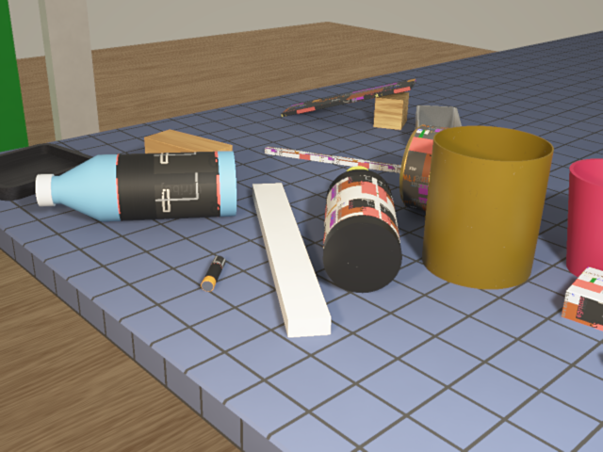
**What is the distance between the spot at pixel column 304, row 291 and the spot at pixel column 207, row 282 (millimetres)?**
79 mm.

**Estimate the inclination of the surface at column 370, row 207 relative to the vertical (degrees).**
79°.

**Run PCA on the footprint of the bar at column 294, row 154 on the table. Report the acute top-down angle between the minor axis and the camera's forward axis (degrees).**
21°.

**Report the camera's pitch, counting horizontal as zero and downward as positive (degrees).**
24°.

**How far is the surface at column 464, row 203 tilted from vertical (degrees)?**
0°.

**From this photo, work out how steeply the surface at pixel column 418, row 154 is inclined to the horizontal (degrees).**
55°.

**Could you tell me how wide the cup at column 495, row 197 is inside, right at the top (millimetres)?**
92 mm.

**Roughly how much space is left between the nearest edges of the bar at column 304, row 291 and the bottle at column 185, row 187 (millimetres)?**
22 mm.

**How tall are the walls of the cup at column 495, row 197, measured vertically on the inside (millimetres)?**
104 mm.

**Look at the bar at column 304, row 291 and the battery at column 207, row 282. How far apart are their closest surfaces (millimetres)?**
37 mm.

